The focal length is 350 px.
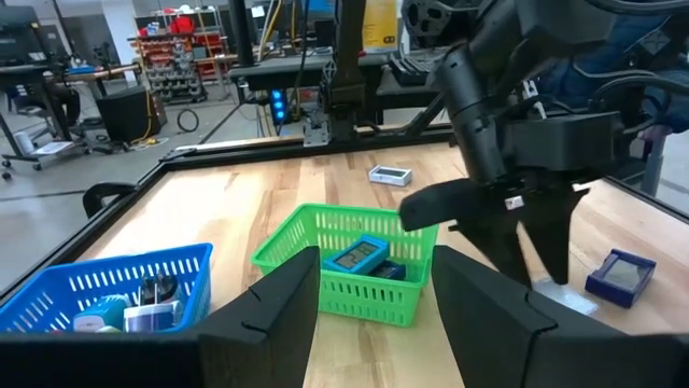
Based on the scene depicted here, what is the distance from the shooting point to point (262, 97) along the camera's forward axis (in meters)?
1.129

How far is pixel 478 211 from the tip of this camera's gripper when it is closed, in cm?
15.7

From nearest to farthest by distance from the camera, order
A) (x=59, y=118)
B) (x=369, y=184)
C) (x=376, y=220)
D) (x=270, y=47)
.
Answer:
(x=376, y=220)
(x=369, y=184)
(x=270, y=47)
(x=59, y=118)

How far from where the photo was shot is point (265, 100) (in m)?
1.130

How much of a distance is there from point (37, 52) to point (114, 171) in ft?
4.452

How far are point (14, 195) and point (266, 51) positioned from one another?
3.243 metres

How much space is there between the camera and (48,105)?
11.356 ft

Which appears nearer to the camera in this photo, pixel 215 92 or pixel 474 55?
pixel 474 55

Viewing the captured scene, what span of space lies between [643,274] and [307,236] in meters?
0.315

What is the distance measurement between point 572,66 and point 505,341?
1400 millimetres

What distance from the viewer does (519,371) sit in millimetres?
63

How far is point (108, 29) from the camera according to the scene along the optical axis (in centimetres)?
425.1

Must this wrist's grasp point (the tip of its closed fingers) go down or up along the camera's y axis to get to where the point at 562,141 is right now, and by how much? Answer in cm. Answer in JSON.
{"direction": "up", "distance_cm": 5.3}

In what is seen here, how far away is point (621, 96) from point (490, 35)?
2.246 feet

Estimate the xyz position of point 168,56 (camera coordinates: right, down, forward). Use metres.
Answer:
(-2.309, -1.810, 4.458)

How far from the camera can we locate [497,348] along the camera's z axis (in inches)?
2.76

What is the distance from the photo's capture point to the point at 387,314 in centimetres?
28.2

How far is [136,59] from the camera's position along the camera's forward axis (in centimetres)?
442.0

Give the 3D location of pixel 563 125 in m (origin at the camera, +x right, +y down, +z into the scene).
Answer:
(0.133, -0.044, 0.213)

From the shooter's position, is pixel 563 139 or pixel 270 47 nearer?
pixel 563 139

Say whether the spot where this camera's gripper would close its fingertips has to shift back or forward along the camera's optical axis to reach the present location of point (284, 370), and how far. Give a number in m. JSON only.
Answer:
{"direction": "back", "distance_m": 0.043}

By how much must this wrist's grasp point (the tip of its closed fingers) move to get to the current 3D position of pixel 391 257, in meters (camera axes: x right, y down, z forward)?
(0.035, 0.043, 0.254)

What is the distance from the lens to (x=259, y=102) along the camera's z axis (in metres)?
1.124

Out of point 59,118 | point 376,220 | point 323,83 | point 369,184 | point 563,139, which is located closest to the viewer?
point 563,139

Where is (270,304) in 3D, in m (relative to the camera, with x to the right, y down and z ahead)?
(-0.015, 0.021, 0.067)

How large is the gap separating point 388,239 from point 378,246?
0.022 meters
